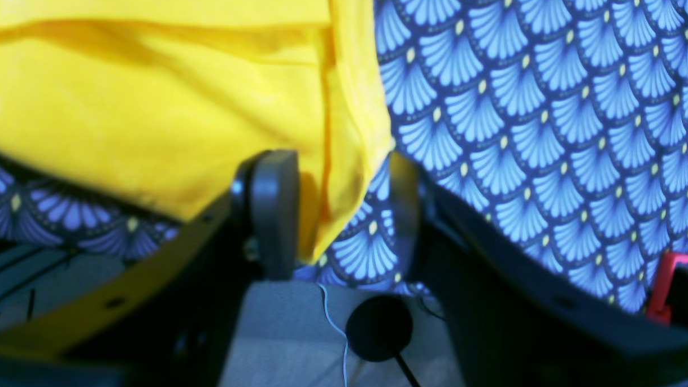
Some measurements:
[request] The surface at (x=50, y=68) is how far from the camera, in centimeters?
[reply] 9.4 cm
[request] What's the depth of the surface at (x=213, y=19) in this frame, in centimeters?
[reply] 10.5 cm
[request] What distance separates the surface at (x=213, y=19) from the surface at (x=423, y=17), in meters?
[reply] 0.087 m
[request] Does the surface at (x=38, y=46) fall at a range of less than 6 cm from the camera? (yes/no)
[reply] no
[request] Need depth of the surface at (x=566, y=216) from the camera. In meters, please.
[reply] 0.167 m
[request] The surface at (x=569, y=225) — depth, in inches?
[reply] 6.6 in
